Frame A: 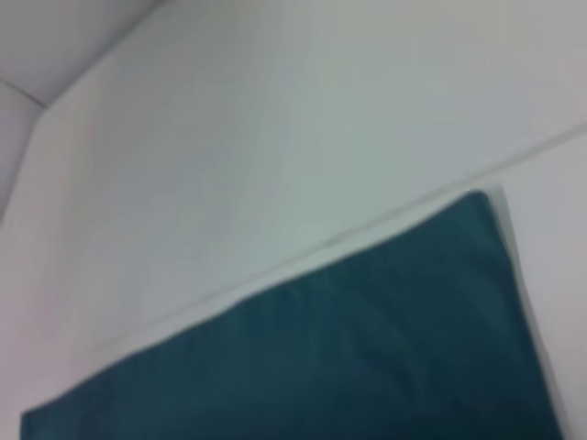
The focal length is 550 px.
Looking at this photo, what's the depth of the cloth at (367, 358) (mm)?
348
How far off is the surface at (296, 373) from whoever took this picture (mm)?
385
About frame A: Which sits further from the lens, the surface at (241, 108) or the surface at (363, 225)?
surface at (241, 108)
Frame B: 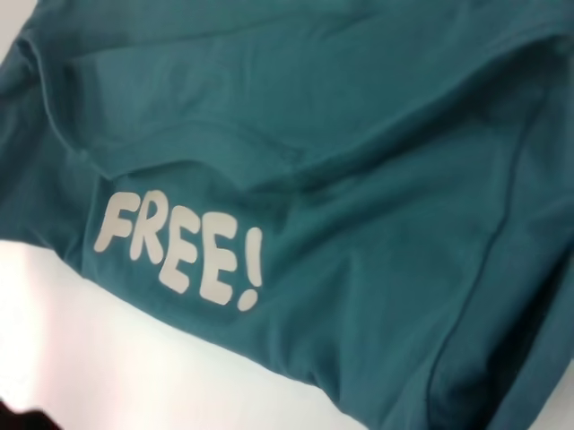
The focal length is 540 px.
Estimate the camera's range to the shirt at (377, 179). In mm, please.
262
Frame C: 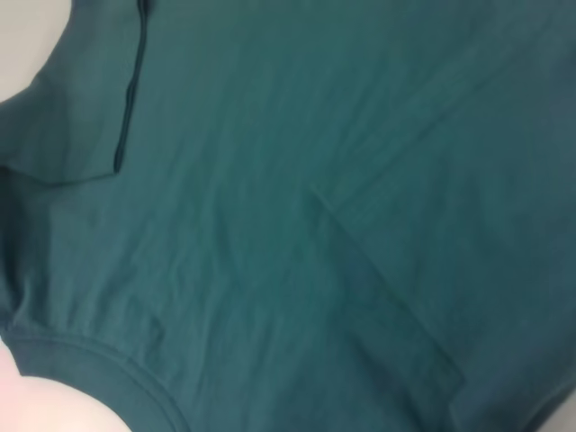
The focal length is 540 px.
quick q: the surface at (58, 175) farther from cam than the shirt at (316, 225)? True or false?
true
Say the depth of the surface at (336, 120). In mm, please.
284
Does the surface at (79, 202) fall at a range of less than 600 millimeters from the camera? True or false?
true
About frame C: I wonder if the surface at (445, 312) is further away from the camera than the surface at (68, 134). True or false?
false
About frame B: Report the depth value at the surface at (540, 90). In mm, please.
228
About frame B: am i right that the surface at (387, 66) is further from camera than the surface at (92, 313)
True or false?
false
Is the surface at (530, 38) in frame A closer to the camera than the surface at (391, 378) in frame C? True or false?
false
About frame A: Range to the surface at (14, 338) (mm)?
731
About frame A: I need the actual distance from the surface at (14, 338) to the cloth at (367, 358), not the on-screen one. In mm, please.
567
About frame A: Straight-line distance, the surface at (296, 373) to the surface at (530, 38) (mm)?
281
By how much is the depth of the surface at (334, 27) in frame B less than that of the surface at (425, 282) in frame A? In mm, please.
54
